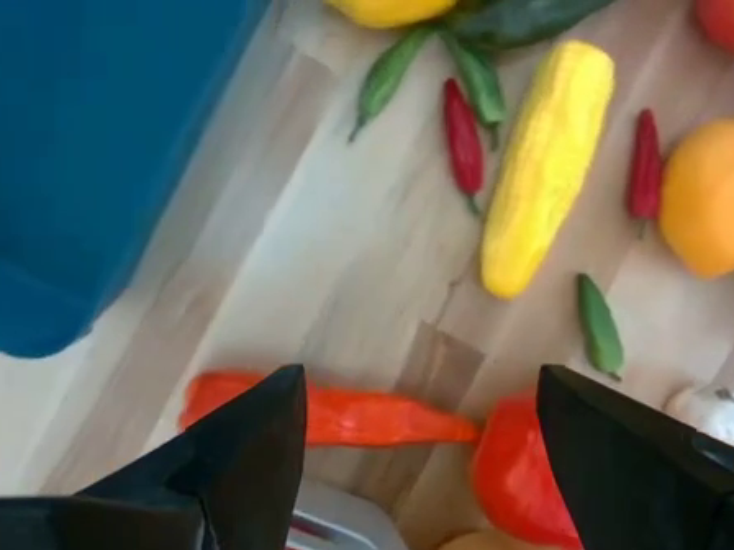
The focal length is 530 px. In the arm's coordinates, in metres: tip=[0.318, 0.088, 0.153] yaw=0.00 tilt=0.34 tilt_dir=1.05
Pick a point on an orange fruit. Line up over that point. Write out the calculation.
Orange fruit: at (728, 195)
Where the gripper would land: (340, 321)
Error right in the picture: about 0.175 m
Error up in the picture: about 0.059 m
Picture right, in the arm's axes = (cos(yaw), sin(yaw)) = (cos(0.00), sin(0.00)) = (1.000, 0.000)
Picture up, in the arm's axes = (-sin(yaw), cos(yaw)) = (0.000, 1.000)
Move = error right * picture right + error up * picture up = 0.175 * (1.000, 0.000) + 0.059 * (0.000, 1.000) = (0.175, 0.059) m
Target = tip + move = (0.318, 0.088) + (0.175, 0.059) = (0.493, 0.147) m
Length of the move = sqrt(0.175^2 + 0.059^2) = 0.185 m
Lined up already (within 0.02 m)? 0.185 >= 0.02, so no
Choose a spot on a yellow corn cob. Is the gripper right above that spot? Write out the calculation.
Yellow corn cob: at (548, 162)
Where the gripper would land: (340, 321)
Error right in the picture: about 0.091 m
Error up in the picture: about 0.073 m
Picture right, in the arm's axes = (cos(yaw), sin(yaw)) = (cos(0.00), sin(0.00)) = (1.000, 0.000)
Picture up, in the arm's axes = (-sin(yaw), cos(yaw)) = (0.000, 1.000)
Move = error right * picture right + error up * picture up = 0.091 * (1.000, 0.000) + 0.073 * (0.000, 1.000) = (0.091, 0.073) m
Target = tip + move = (0.318, 0.088) + (0.091, 0.073) = (0.409, 0.161) m
Length of the move = sqrt(0.091^2 + 0.073^2) = 0.117 m
Lined up (within 0.02 m)? 0.117 >= 0.02, so no
